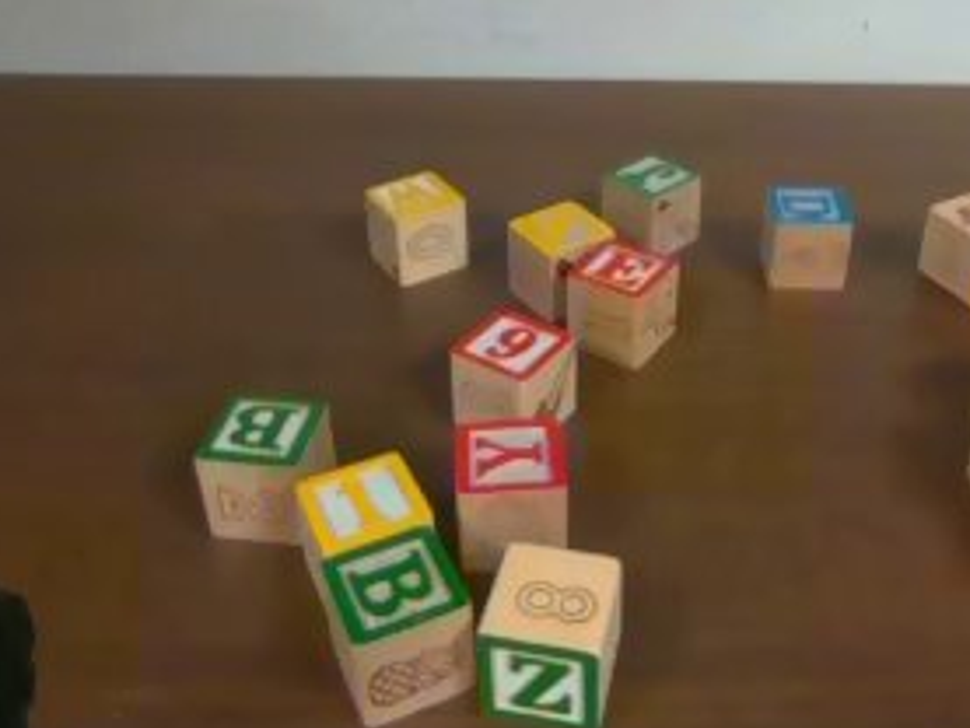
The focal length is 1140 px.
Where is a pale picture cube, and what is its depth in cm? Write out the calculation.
Position in the image: (264, 449)
Edges: (264, 397), (264, 540)
Size in the image = 540 - 397 = 143 px
Actual size ≈ 4.1 cm
Distance = focal length * actual size / size in the image = 1140 * 4.1 / 143 = 32.7 cm
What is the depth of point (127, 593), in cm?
31.3
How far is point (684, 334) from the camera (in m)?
0.42
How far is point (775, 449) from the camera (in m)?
0.37
